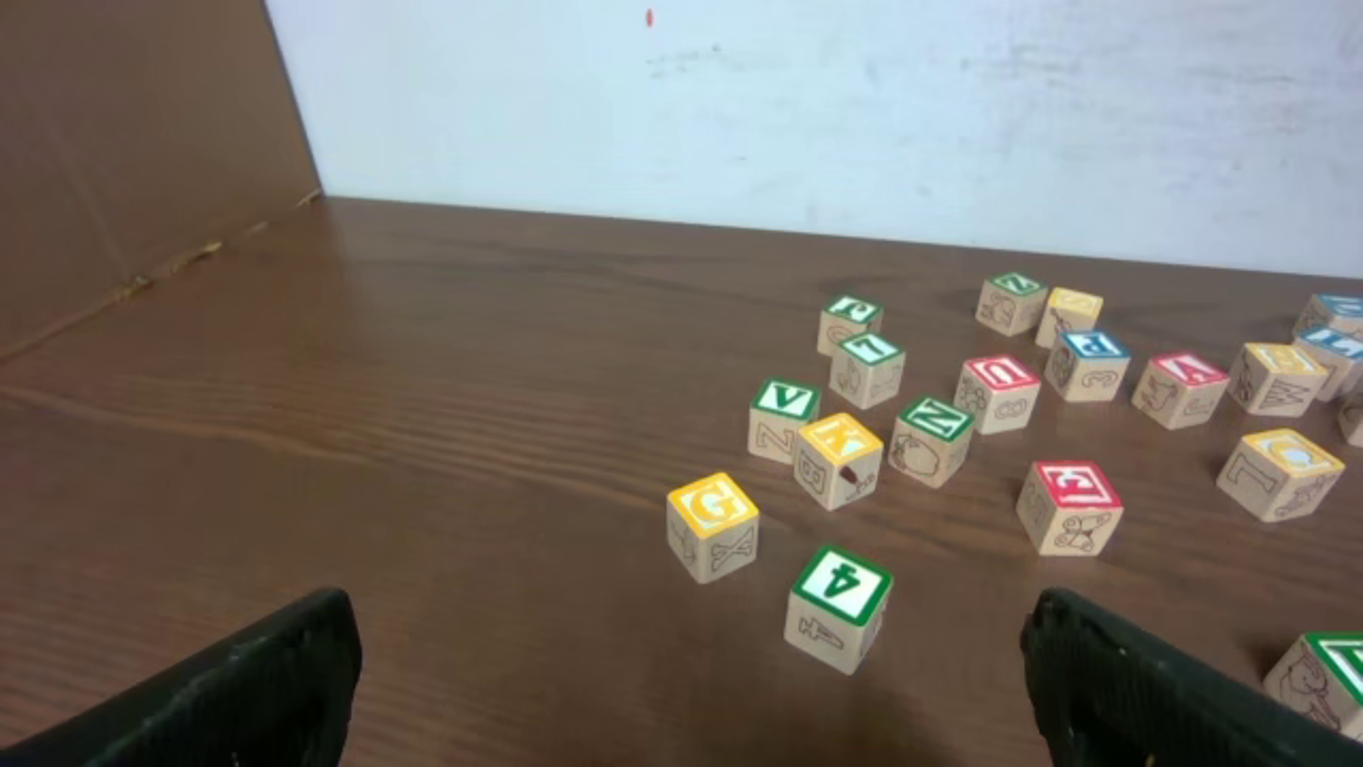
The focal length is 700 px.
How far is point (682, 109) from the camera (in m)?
0.57
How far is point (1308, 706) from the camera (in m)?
0.24
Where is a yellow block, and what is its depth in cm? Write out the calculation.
Position in the image: (712, 501)
Endpoints: (683, 517), (742, 491)
Span in pixels = √((742 - 683)² + (517 - 491)²) = 64 px
Real span ≈ 2.9 cm
Distance from the camera = focal length · real span / span in pixels = 700 · 2.9 / 64 = 31.7 cm
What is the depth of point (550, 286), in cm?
52.9
